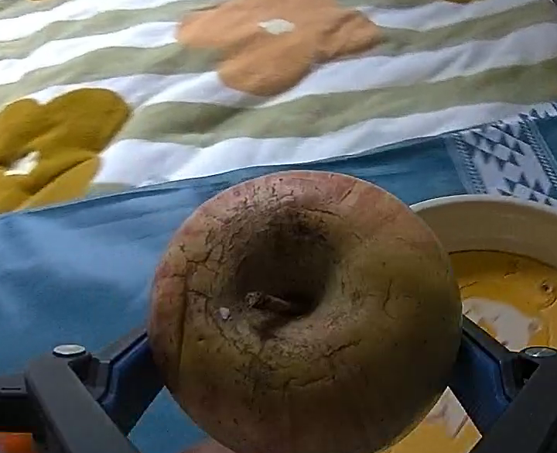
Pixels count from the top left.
The depth of the blue woven cloth @ 22,278 is 32.9 centimeters.
The estimated distance from the wrinkled green-brown apple @ 305,320 to the blue woven cloth @ 22,278 is 27.3 centimeters.
Measured from the camera, the farther of the flowered striped quilt @ 162,46 and the surface at 521,223 is the flowered striped quilt @ 162,46.
The distance between the camera and the wrinkled green-brown apple @ 305,320 comes out to 11.1 centimeters.
From the viewpoint of this photo, the surface at 115,290 is 32.3 centimeters away.
The camera sees the surface at 374,47 at a depth of 79.8 centimeters.
The surface at 499,53 has a depth from the camera of 75.3 centimeters.
